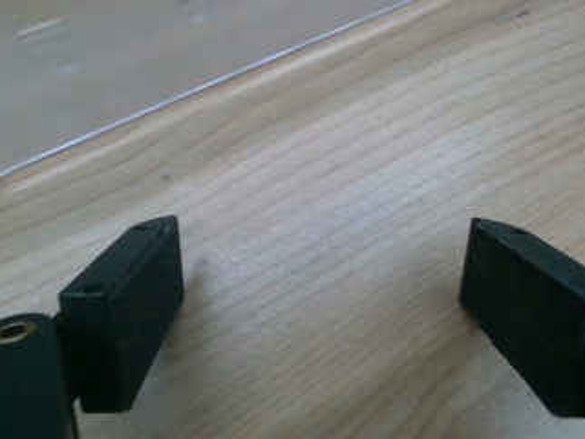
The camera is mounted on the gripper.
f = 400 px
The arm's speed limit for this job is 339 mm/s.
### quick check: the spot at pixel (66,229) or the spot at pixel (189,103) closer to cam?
spot at pixel (66,229)

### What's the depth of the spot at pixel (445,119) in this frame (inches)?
5

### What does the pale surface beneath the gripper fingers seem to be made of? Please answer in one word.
Wood

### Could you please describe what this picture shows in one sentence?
Two dark gripper fingers are held open over a light surface with wavy grain, with a clear, see-through object at the upper left.

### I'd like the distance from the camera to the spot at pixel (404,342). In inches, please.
4

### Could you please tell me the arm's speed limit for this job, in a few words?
339 mm/s

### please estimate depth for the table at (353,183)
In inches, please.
5

